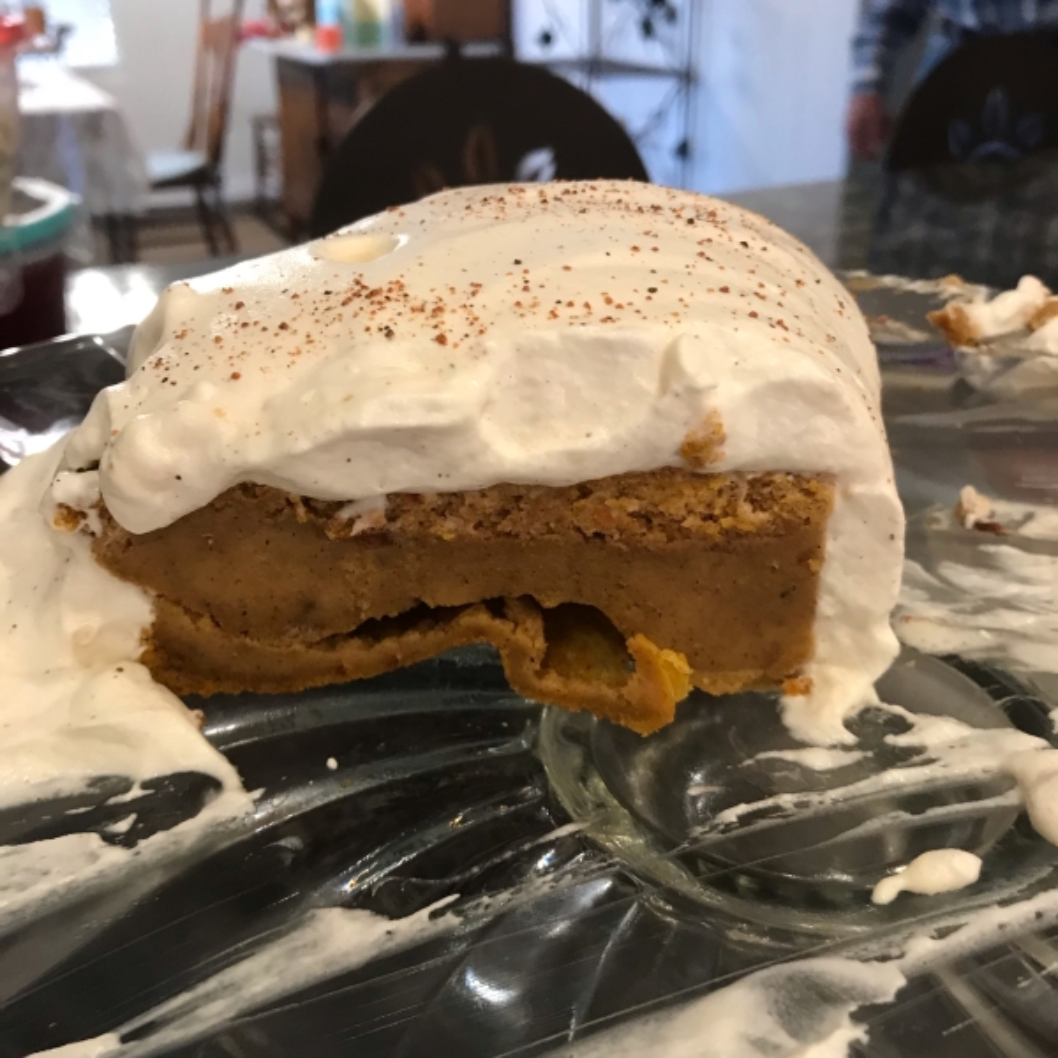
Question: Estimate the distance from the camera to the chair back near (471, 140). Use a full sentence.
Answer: The distance between the lens and the chair back near (471, 140) is 2.01 metres.

